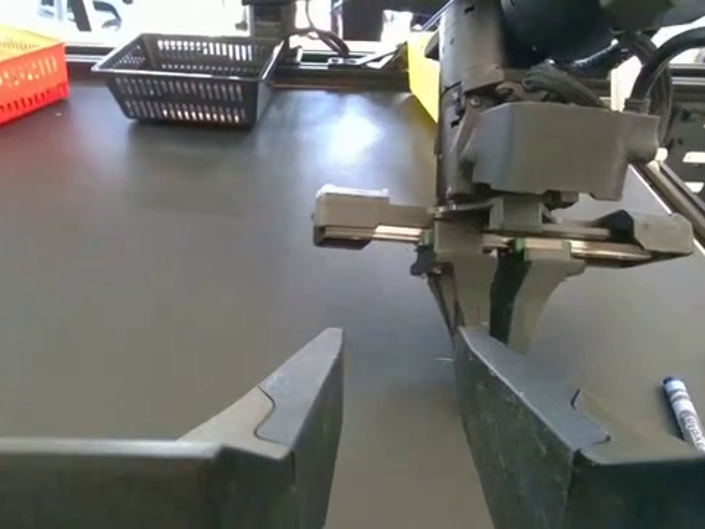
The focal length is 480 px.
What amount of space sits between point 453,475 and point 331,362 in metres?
0.154

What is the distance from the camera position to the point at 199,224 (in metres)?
0.339

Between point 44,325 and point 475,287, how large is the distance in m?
0.235

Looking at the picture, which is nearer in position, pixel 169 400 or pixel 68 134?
pixel 169 400

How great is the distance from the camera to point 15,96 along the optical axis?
1.427ft

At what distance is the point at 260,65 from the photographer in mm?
523

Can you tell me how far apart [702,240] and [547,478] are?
38.1 centimetres

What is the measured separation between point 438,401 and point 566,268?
3.51 inches

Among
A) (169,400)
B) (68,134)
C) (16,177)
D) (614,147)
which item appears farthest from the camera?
(68,134)

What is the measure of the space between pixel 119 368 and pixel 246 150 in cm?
23.8

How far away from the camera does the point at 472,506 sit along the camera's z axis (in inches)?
7.92

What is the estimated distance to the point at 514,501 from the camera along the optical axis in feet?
0.242

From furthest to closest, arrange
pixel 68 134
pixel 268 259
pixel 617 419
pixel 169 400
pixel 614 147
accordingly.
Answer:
pixel 68 134 → pixel 268 259 → pixel 169 400 → pixel 614 147 → pixel 617 419

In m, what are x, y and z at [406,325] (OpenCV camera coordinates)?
(0.031, 0.035, 0.276)

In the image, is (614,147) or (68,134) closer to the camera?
(614,147)

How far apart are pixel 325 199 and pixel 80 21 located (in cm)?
218.8

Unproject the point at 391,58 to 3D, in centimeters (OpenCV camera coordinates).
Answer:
(4.2, -22.9, 53.0)

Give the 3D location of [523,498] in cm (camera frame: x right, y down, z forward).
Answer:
(2.5, 3.5, 7.0)

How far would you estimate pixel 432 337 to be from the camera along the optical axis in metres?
0.271

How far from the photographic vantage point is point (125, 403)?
0.228m

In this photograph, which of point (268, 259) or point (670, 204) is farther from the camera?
point (670, 204)

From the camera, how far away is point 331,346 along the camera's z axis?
9.3 cm

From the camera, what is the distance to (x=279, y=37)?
1.699ft
